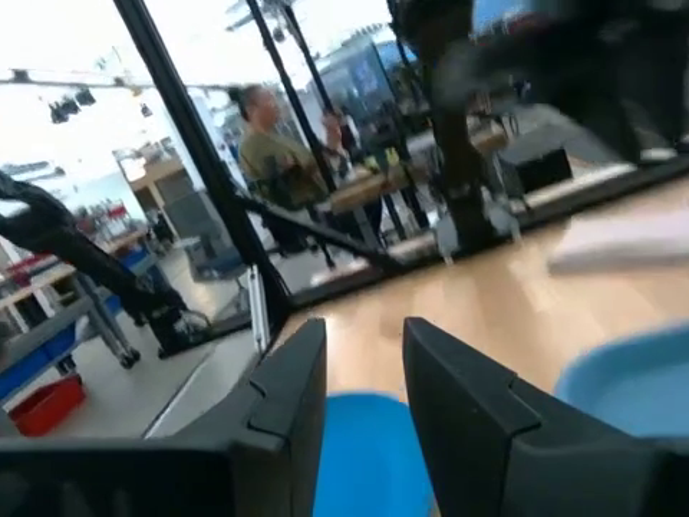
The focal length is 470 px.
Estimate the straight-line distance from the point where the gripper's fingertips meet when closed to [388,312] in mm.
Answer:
546

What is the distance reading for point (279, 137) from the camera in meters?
2.233

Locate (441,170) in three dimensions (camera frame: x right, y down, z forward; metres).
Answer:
(0.142, -0.130, 0.687)

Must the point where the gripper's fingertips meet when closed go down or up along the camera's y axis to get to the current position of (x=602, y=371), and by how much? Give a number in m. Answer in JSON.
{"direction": "down", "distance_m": 0.064}

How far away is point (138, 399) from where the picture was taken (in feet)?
9.792

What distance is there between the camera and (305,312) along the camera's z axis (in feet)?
2.645

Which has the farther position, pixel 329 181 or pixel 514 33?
pixel 329 181

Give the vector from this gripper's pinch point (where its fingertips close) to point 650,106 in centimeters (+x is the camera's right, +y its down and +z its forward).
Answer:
(15.4, -9.7, 13.8)

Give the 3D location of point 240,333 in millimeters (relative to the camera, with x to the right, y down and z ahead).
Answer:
(-189, 136, 838)

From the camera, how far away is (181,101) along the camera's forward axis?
707 millimetres

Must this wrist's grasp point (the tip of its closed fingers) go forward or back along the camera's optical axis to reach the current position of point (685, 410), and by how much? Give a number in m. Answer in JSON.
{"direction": "forward", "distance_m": 0.191}

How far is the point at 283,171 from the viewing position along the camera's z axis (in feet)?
7.203

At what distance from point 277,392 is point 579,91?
0.876 ft

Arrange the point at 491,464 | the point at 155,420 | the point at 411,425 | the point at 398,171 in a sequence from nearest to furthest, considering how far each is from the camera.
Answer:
the point at 491,464
the point at 411,425
the point at 398,171
the point at 155,420

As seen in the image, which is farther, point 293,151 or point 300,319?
point 293,151

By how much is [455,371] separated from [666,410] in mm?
308

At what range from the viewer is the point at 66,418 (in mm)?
3208

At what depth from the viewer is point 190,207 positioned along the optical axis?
3.389m

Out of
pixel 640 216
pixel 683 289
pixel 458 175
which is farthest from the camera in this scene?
pixel 458 175

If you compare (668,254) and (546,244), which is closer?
(668,254)

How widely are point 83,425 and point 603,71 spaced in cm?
348.0

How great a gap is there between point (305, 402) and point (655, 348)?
362 mm

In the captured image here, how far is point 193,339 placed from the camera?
87.6 centimetres

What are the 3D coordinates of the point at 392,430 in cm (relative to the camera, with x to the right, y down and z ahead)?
(3.9, 14.2, 38.6)

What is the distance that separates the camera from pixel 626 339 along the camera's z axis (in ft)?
1.153

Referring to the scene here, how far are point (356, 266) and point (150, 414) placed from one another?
7.749ft

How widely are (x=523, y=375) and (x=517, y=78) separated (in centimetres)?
25.6
